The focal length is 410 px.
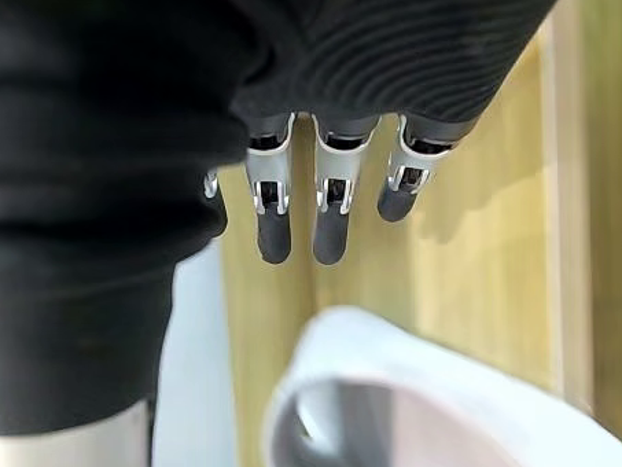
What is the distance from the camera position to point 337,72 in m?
0.07

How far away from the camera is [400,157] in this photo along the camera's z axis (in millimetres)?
119

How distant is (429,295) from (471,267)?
0.097 ft

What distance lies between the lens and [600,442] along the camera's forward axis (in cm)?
10.5

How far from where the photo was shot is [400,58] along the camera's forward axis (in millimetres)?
67

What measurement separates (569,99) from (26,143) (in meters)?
0.14

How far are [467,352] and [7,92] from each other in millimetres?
161

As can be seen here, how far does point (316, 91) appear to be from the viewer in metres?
0.07

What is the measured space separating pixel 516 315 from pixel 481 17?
0.11m

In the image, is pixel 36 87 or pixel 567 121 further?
pixel 567 121

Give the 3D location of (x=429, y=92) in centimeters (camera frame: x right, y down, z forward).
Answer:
(2.1, -2.5, 7.7)

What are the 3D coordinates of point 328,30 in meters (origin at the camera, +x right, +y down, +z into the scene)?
(0.002, -0.027, 0.060)

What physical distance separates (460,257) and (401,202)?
0.04 meters

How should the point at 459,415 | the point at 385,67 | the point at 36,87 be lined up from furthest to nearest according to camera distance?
the point at 459,415, the point at 385,67, the point at 36,87

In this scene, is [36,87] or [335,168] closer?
[36,87]

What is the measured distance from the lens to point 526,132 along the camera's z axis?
13.1 centimetres

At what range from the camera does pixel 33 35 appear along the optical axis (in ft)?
0.12

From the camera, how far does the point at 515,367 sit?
14.1 cm

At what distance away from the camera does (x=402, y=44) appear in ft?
0.21

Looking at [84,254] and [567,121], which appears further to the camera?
[567,121]

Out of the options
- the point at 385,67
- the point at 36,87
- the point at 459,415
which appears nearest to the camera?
the point at 36,87

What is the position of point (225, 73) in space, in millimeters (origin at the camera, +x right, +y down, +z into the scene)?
(-10, -19, 53)

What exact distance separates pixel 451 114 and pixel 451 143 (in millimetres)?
22
